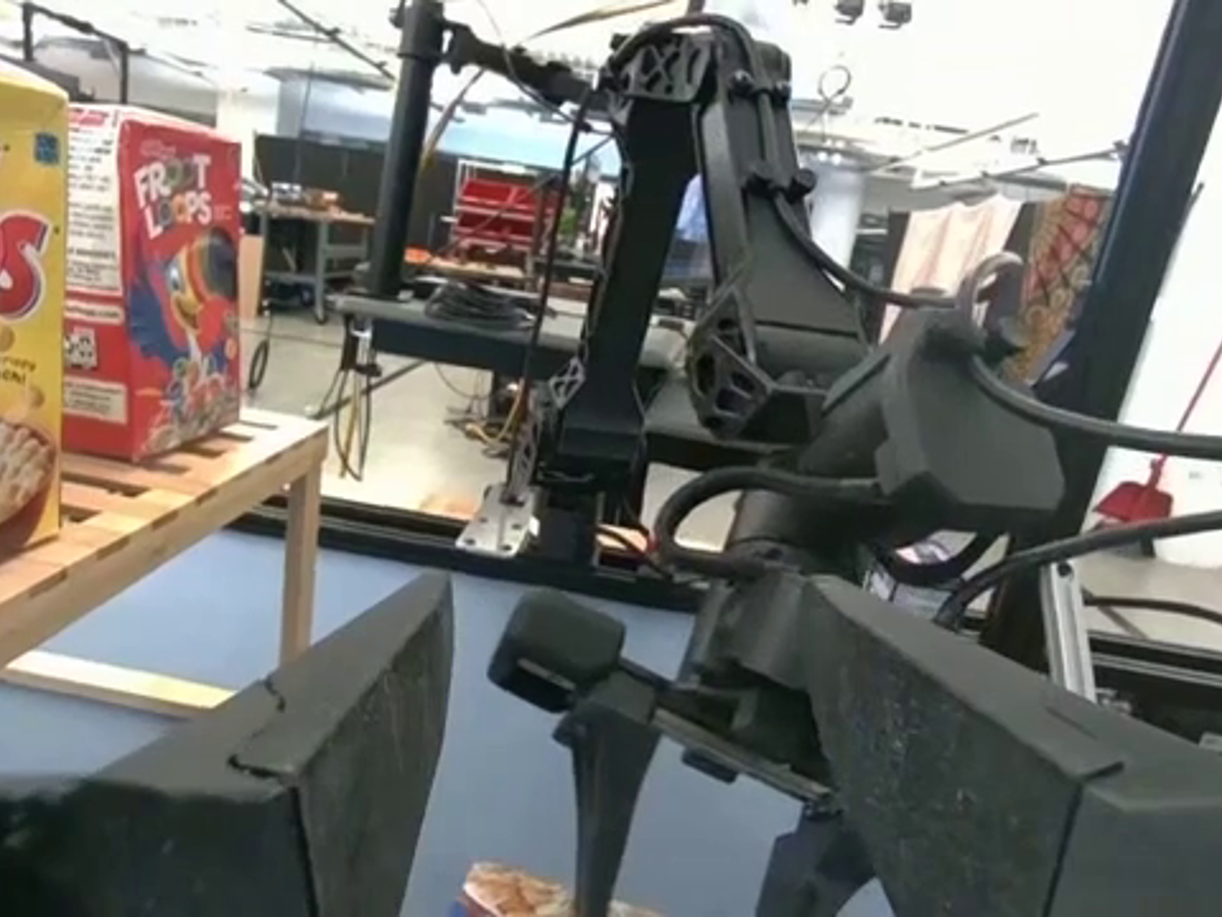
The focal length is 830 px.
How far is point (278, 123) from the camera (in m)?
5.261
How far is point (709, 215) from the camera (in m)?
0.419
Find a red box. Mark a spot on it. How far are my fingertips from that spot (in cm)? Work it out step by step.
Where the fingertips would meet: pixel (631, 610), depth ≈ 11.0 cm
Red box: pixel (154, 215), depth ≈ 28.9 cm
Ahead = object depth - fingertip depth = 28.9 - 11.0 = 17.9 cm
Right of the fingertips ≈ -15.1 cm
Down from the fingertips ≈ -10.7 cm
Distance = √(ahead² + right² + down²) = √(17.9² + (-15.1)² + (-10.7)²) = 25.7 cm
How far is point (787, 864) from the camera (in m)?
0.281
